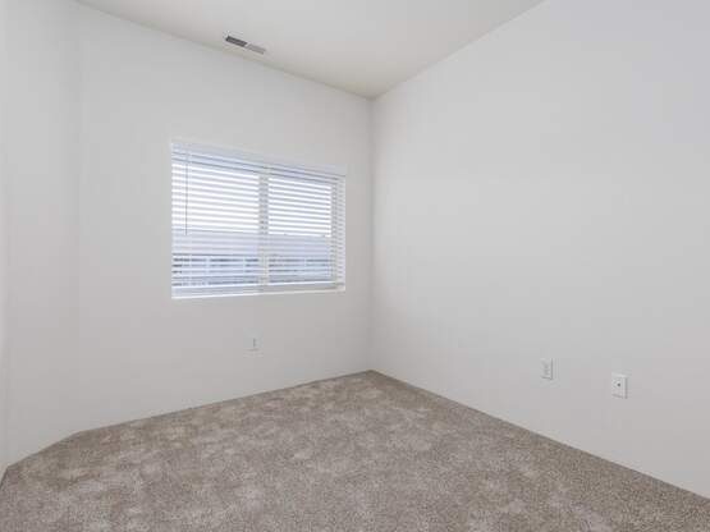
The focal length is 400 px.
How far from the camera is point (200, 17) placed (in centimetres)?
251

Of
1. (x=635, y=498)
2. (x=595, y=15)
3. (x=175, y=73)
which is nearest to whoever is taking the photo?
(x=635, y=498)

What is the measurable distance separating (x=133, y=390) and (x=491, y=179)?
268cm

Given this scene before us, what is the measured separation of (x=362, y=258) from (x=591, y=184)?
78.9 inches

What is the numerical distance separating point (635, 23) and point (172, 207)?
2.82m

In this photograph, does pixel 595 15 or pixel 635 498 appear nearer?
pixel 635 498

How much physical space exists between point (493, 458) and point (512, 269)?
110 centimetres

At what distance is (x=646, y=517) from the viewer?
61.3 inches

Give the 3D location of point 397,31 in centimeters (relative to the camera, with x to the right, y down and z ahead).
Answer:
(28, -152, 260)

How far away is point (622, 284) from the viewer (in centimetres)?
195

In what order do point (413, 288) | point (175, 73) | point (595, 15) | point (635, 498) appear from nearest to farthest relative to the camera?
1. point (635, 498)
2. point (595, 15)
3. point (175, 73)
4. point (413, 288)

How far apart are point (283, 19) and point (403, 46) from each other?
827 millimetres

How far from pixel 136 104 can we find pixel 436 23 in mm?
1955

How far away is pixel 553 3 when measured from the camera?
2234mm

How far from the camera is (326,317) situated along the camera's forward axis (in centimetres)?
347

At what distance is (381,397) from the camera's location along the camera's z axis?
3025 millimetres

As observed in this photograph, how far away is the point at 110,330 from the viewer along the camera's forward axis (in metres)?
2.55

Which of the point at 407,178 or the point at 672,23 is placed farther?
the point at 407,178

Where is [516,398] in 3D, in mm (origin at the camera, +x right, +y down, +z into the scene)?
(1012, 828, 2480)

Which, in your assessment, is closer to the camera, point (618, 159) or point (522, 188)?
point (618, 159)

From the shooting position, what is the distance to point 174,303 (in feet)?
9.10

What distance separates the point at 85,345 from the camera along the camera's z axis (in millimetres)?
2470

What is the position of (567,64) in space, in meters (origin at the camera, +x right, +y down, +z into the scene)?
(1.18, -1.11, 2.18)
